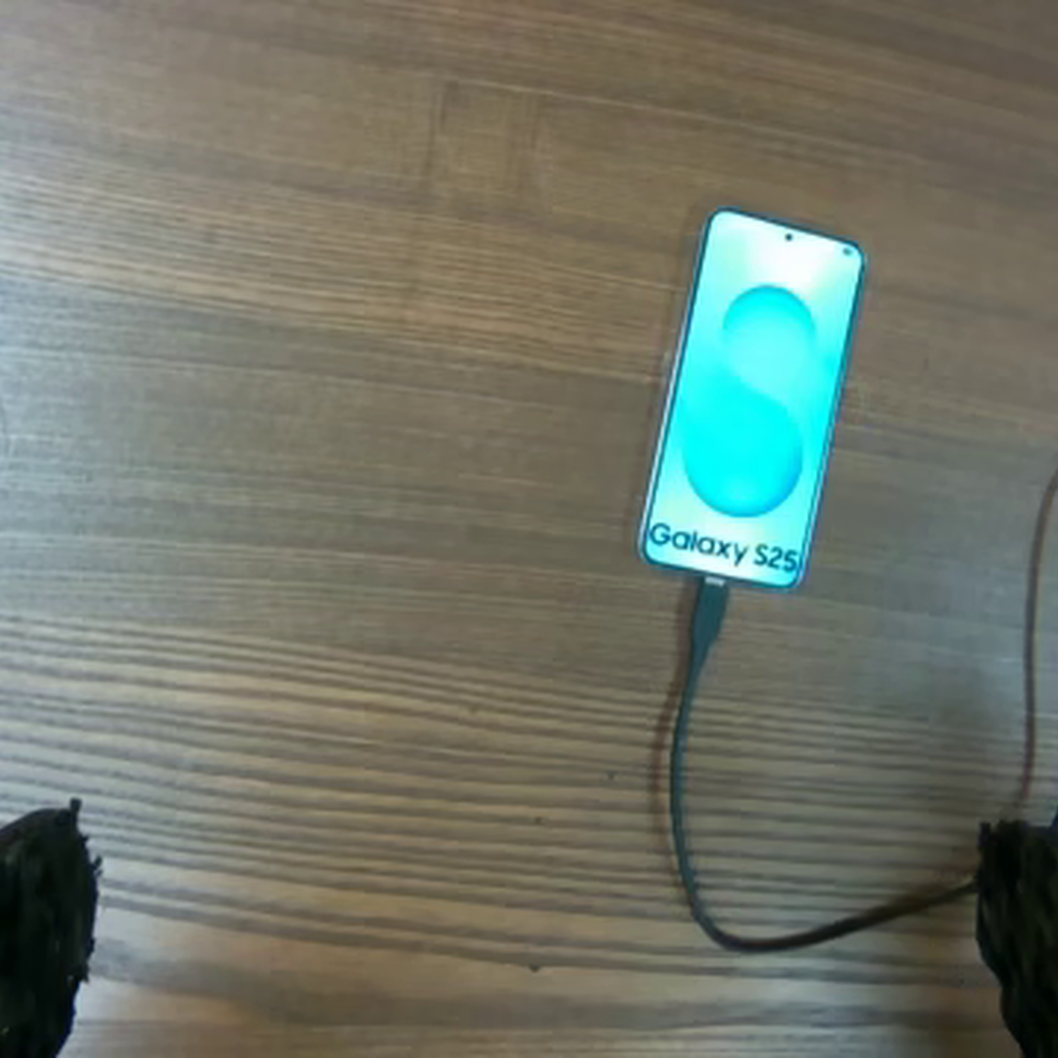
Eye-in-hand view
width (the phone):
2.8 in
true length of the phone:
5.7 in
